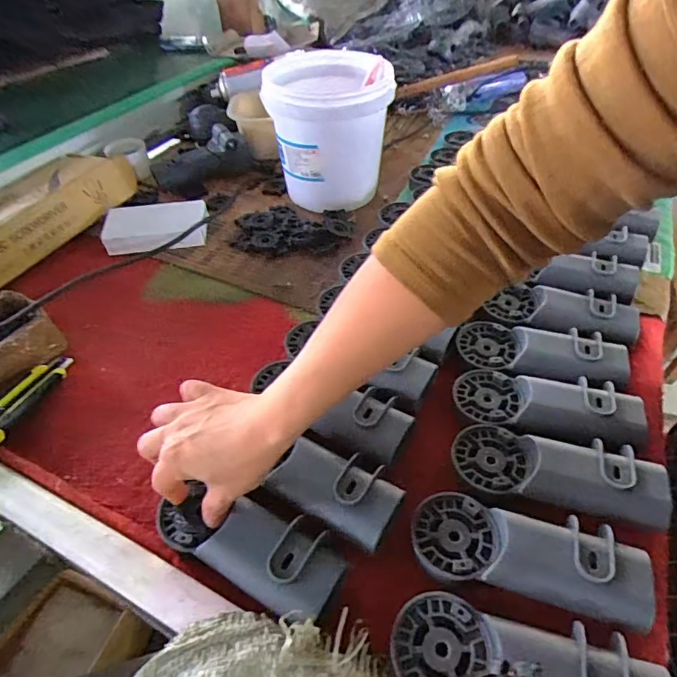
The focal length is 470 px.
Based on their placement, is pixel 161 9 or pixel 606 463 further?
pixel 161 9

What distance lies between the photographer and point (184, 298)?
599mm

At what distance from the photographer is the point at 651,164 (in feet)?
0.670

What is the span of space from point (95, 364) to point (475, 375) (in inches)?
16.26

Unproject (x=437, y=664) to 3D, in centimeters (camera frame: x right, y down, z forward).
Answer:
(6.5, 21.6, 31.4)

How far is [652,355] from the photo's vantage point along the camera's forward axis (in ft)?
1.615

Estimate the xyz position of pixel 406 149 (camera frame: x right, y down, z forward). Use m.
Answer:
(0.125, -0.349, 0.875)

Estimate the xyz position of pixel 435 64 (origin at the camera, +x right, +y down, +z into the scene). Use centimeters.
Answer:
(23.1, -65.0, 112.6)

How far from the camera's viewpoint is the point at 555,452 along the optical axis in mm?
391

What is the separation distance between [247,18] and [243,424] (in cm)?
113.1

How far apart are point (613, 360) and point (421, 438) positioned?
0.203 meters

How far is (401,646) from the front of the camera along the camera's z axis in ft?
1.055

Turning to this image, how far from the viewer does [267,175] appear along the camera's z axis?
806mm

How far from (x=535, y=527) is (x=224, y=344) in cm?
37.0

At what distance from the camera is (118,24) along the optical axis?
3.498 feet

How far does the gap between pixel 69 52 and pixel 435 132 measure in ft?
2.379

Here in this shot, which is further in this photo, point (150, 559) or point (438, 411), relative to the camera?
point (438, 411)

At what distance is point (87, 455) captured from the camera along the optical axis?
1.470ft

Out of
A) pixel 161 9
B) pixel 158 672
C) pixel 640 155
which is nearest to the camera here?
pixel 640 155

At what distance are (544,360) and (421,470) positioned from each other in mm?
163

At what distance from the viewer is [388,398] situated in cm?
43.7

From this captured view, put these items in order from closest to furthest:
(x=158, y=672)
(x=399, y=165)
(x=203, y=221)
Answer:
(x=158, y=672) < (x=203, y=221) < (x=399, y=165)

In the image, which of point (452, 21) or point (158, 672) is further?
point (452, 21)
